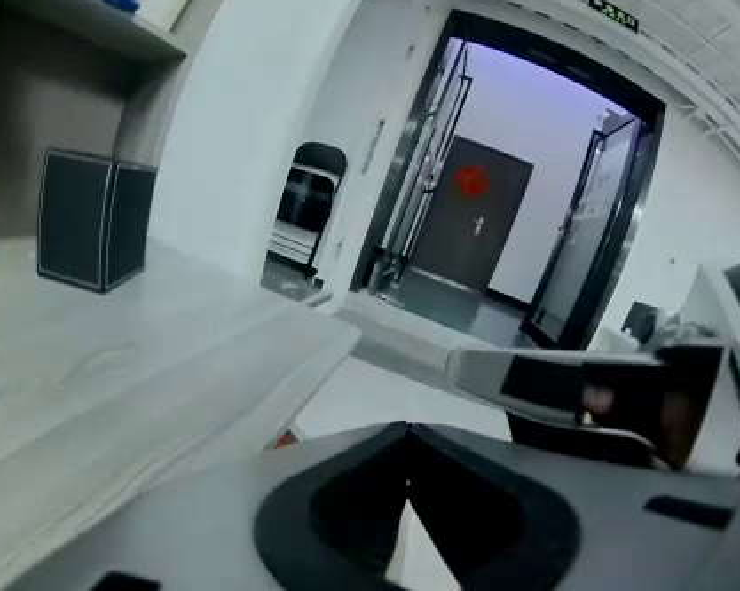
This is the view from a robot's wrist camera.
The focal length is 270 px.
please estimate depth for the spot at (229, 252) 68 cm
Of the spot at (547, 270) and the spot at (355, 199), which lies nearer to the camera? the spot at (355, 199)
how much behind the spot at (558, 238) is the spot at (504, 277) 165 cm
